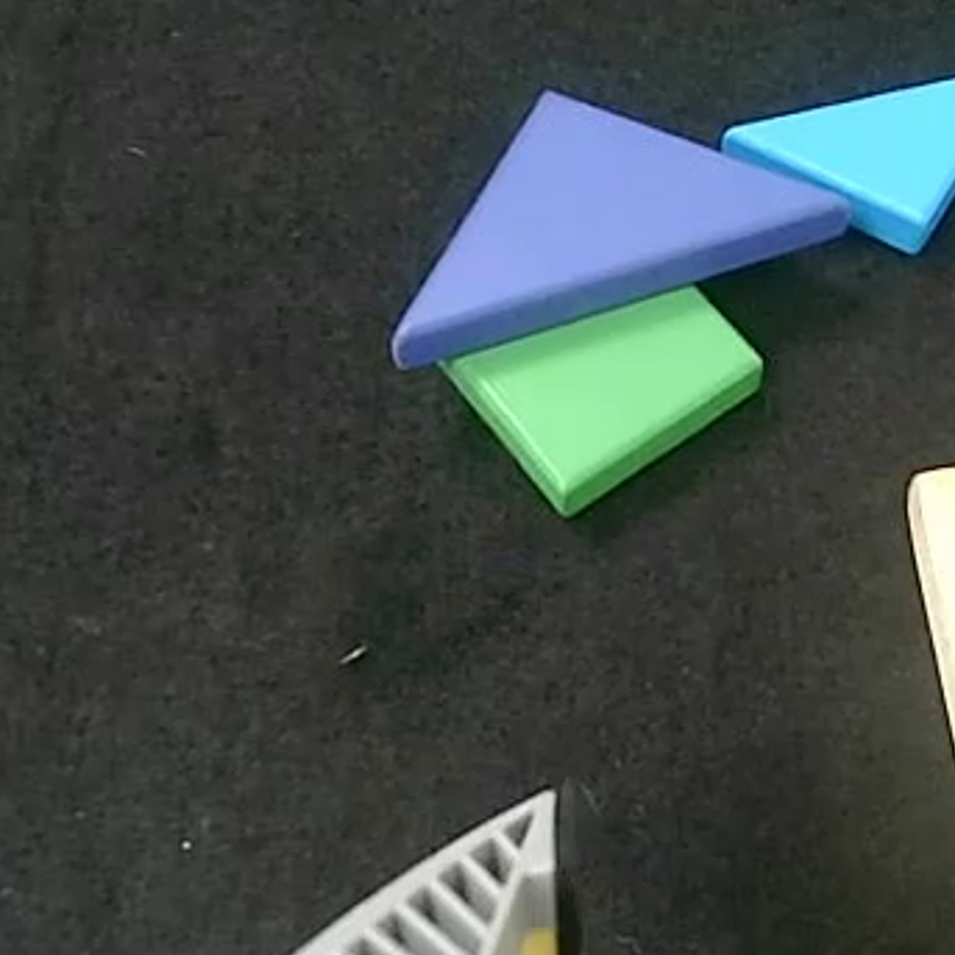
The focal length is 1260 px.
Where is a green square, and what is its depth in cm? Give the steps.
Position in the image: (613, 393)
Endpoints: (501, 445), (712, 304)
Size in pixels = √((712 - 501)² + (445 - 304)²) = 254 px
Real size ≈ 3.5 cm
Depth = focal length · real size / size in pixels = 1260 · 3.5 / 254 = 17.4 cm
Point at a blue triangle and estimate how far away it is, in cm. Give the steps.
Position in the image: (889, 143)
Endpoints: (869, 95), (904, 253)
Size in pixels = √((904 - 869)² + (253 - 95)²) = 162 px
Real size ≈ 2.4 cm
Depth = focal length · real size / size in pixels = 1260 · 2.4 / 162 = 18.7 cm
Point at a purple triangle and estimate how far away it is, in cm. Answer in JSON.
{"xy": [597, 218], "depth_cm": 17.3}
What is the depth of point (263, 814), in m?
0.164
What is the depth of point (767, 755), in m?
0.165
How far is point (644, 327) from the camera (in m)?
0.176
